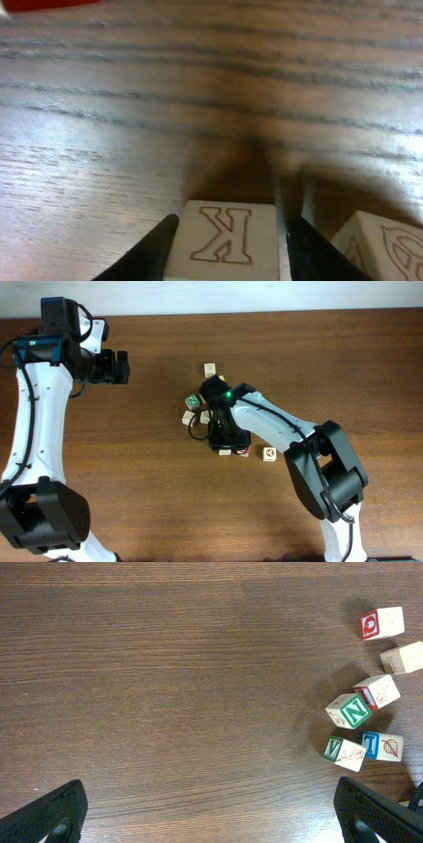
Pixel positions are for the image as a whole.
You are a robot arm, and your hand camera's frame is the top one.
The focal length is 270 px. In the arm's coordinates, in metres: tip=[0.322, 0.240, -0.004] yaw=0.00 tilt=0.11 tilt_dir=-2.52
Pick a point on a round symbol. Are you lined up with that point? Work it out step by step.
Round symbol: at (391, 252)
Spot straight below the gripper: (234, 219)
Gap right in the picture ≈ 0.047 m
Gap up in the picture ≈ 0.009 m (as if seen from straight overhead; perspective puts the point's pixel below the landing spot)
Picture right, in the arm's axes = (cos(yaw), sin(yaw)) = (cos(0.00), sin(0.00)) = (1.000, 0.000)
Picture up, in the arm's axes = (-sin(yaw), cos(yaw)) = (0.000, 1.000)
Move = gap right × picture right + gap up × picture up = 0.047 × (1.000, 0.000) + 0.009 × (0.000, 1.000) = (0.047, 0.009) m
Target = tip + move = (0.322, 0.240) + (0.047, 0.009) = (0.369, 0.249) m
Length of the move = √(0.047² + 0.009²) = 0.048 m
Lined up (within 0.02 m)? 0.048 ≥ 0.02, so no
